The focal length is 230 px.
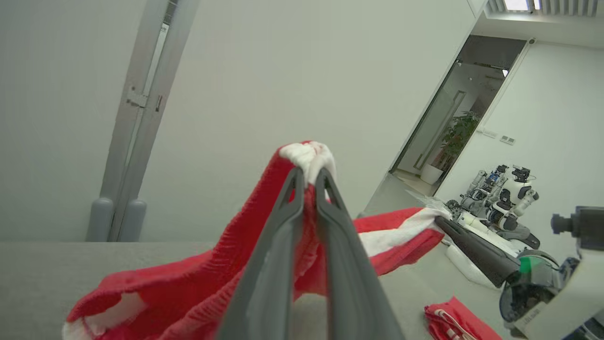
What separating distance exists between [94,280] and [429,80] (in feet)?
3.851

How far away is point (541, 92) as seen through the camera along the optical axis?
9.689 feet

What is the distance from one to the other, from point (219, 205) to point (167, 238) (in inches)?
6.48

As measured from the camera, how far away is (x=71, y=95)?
398 millimetres

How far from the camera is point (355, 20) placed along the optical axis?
64.8 cm

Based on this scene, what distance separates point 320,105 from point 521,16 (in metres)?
3.909

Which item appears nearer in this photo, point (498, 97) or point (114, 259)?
point (114, 259)

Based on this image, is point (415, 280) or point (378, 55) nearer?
point (415, 280)

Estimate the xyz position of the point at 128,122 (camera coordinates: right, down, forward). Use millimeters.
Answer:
(-359, -83, 467)

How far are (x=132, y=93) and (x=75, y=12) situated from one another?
0.150 meters

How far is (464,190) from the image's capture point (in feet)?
11.442

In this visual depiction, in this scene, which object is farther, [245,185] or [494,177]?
[494,177]

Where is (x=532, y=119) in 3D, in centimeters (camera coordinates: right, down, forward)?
(313.8, -58.9, 298.8)

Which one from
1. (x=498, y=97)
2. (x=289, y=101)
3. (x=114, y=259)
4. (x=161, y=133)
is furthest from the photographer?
(x=498, y=97)

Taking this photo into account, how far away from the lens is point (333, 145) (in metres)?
0.822

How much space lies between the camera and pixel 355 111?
2.664ft

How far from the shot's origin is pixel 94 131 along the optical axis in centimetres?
44.1

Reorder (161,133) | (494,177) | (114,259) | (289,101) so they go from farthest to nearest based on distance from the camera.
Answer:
(494,177), (289,101), (161,133), (114,259)

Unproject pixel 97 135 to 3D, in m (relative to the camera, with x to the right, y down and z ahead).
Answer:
(-0.408, -0.055, 0.447)

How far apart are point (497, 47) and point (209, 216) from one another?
15.444 ft

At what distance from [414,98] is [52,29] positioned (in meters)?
1.087

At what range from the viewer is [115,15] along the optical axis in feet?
1.259

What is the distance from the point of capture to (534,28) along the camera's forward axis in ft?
9.310
